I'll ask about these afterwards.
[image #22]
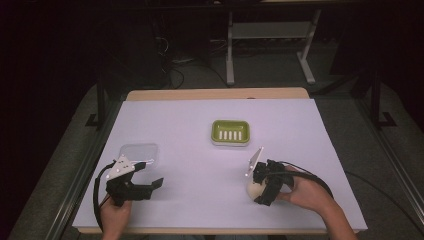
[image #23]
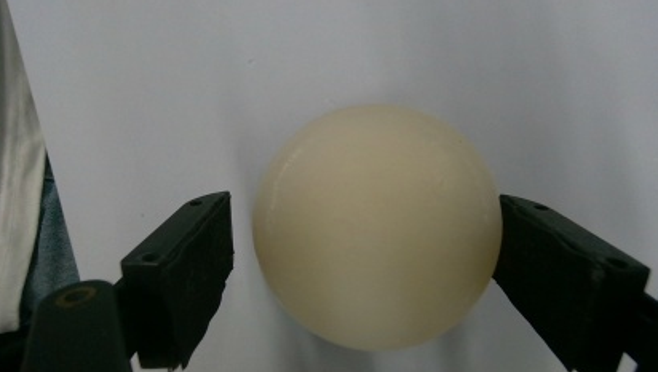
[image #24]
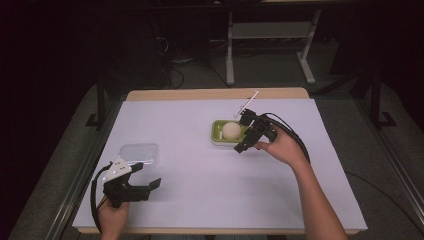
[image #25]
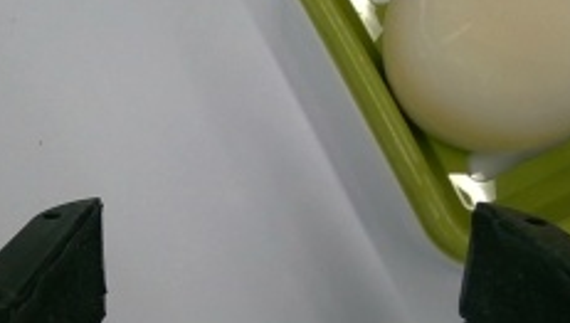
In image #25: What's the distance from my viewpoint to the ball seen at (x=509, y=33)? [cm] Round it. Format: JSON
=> {"value_cm": 15}
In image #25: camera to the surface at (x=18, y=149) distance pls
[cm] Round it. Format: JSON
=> {"value_cm": 19}
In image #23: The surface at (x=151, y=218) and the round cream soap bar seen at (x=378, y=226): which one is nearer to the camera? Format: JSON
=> {"value": "round cream soap bar seen at (x=378, y=226)"}
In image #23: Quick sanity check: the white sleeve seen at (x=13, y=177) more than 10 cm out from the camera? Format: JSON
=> {"value": true}
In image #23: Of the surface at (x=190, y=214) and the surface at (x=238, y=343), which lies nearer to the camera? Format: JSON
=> {"value": "surface at (x=190, y=214)"}
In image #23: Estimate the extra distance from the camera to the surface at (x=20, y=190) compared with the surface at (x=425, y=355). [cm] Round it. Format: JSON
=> {"value_cm": 10}
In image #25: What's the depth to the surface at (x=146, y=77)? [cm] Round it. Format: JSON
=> {"value_cm": 20}
